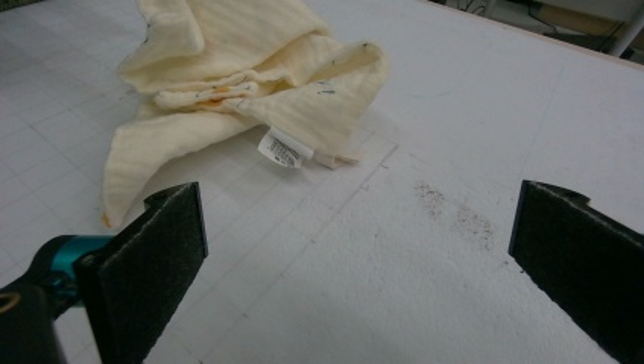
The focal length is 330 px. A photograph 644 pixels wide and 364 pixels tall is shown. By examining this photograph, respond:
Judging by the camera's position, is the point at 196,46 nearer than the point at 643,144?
Yes

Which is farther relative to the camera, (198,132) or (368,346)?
(198,132)

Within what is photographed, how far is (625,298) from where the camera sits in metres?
0.06

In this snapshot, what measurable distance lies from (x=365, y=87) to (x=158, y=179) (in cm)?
12.9

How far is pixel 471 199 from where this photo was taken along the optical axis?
0.20 meters

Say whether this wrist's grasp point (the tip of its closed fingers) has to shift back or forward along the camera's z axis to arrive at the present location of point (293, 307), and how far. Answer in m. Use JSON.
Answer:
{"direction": "forward", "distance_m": 0.033}

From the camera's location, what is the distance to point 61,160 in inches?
7.69

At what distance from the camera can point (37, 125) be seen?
215 mm

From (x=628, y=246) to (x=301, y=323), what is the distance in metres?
0.11

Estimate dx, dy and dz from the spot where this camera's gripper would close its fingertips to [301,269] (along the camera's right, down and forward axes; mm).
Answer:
(-18, 35, 46)

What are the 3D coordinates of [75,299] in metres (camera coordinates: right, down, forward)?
(-0.047, 0.022, 0.062)

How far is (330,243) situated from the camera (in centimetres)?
16.8

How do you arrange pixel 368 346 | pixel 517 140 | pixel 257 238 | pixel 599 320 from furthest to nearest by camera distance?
pixel 517 140 > pixel 257 238 > pixel 368 346 > pixel 599 320

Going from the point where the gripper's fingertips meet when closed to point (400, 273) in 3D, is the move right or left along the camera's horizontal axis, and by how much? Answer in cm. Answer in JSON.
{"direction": "right", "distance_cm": 2.9}

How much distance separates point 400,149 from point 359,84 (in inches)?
2.27

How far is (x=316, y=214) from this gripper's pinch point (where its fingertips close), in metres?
0.07

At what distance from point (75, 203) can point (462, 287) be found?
0.20 meters

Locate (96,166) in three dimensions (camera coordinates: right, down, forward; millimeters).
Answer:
(-133, -9, 194)

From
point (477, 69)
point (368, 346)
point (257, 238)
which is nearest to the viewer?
point (368, 346)

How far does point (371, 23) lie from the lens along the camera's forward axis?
35.4cm

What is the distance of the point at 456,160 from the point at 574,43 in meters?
2.16

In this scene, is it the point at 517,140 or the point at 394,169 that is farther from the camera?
the point at 517,140

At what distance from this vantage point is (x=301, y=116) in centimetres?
18.4

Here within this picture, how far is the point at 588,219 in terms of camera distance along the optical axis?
7.0 centimetres

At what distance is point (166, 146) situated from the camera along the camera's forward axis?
0.567 feet

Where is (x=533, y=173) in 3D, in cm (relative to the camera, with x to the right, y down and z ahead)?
(13.7, -0.5, 21.2)

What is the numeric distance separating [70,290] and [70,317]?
92 millimetres
